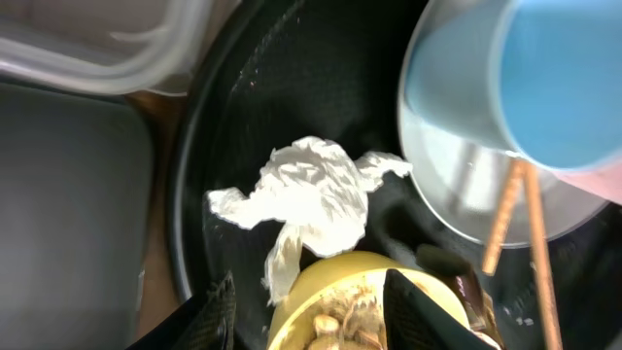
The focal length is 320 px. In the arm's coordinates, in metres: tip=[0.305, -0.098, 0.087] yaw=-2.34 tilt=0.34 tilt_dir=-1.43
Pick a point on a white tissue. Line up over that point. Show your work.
White tissue: at (314, 185)
Going straight down, the gripper lands at: (283, 222)
Error right in the image ≈ 0.015 m
Error up in the image ≈ 0.019 m
Image right, in the arm's axes = (cos(yaw), sin(yaw)) = (cos(-2.34), sin(-2.34)) = (-0.696, -0.718)
Image up, in the arm's axes = (-sin(yaw), cos(yaw)) = (0.718, -0.696)
Move = error right × image right + error up × image up = 0.015 × (-0.696, -0.718) + 0.019 × (0.718, -0.696) = (0.003, -0.024) m
New position = tip + move = (0.305, -0.098) + (0.003, -0.024) = (0.308, -0.122) m
Length of the move = √(0.003² + (-0.024)²) = 0.024 m
Lined up before moving (within 0.02 m)? 0.024 ≥ 0.02, so no
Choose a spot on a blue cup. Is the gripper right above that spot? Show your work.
Blue cup: at (515, 78)
Going straight down, the gripper lands at: (283, 222)
Error right in the image ≈ 0.105 m
Error up in the image ≈ 0.070 m
Image right, in the arm's axes = (cos(yaw), sin(yaw)) = (cos(-2.34), sin(-2.34)) = (-0.696, -0.718)
Image up, in the arm's axes = (-sin(yaw), cos(yaw)) = (0.718, -0.696)
Move = error right × image right + error up × image up = 0.105 × (-0.696, -0.718) + 0.070 × (0.718, -0.696) = (-0.023, -0.124) m
New position = tip + move = (0.305, -0.098) + (-0.023, -0.124) = (0.282, -0.222) m
Length of the move = √((-0.023)² + (-0.124)²) = 0.126 m
Lined up (within 0.02 m)? 0.126 ≥ 0.02, so no
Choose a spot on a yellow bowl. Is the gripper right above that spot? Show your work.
Yellow bowl: at (355, 265)
Going straight down, the gripper lands at: (283, 222)
Error right in the image ≈ 0.038 m
Error up in the image ≈ -0.025 m
Image right, in the arm's axes = (cos(yaw), sin(yaw)) = (cos(-2.34), sin(-2.34)) = (-0.696, -0.718)
Image up, in the arm's axes = (-sin(yaw), cos(yaw)) = (0.718, -0.696)
Move = error right × image right + error up × image up = 0.038 × (-0.696, -0.718) + (-0.025) × (0.718, -0.696) = (-0.044, -0.010) m
New position = tip + move = (0.305, -0.098) + (-0.044, -0.010) = (0.261, -0.108) m
Length of the move = √((-0.044)² + (-0.010)²) = 0.045 m
Lined up (within 0.02 m)? 0.045 ≥ 0.02, so no
